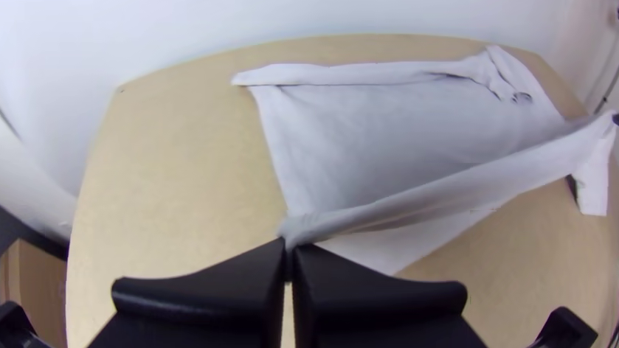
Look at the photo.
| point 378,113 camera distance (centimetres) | 31.3 |
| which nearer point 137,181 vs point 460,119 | point 137,181 |
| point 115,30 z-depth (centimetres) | 30.1 |
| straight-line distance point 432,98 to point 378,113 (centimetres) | 10.4 |
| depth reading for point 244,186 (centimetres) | 25.7 |
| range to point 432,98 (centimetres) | 33.5 |
